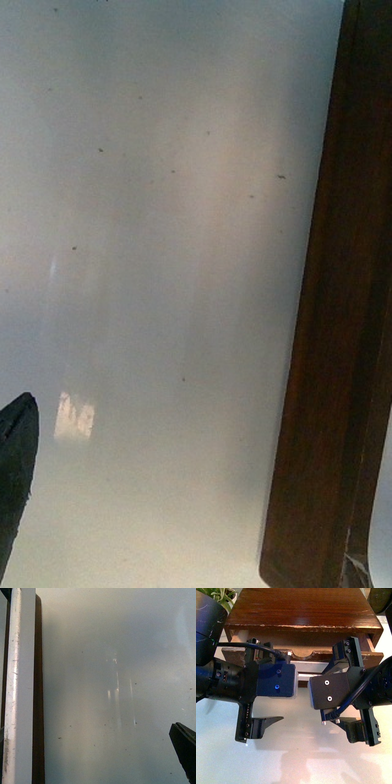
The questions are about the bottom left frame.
**Question:** Please estimate the fingertips' distance from the handle at [19, 688].
**Answer:** 0.044 metres

